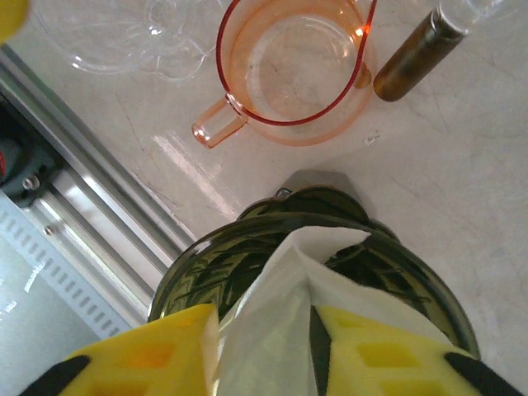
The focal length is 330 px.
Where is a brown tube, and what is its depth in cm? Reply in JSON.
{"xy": [433, 39], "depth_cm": 15.1}
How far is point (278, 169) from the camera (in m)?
0.26
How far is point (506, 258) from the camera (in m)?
0.24
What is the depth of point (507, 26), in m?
0.21
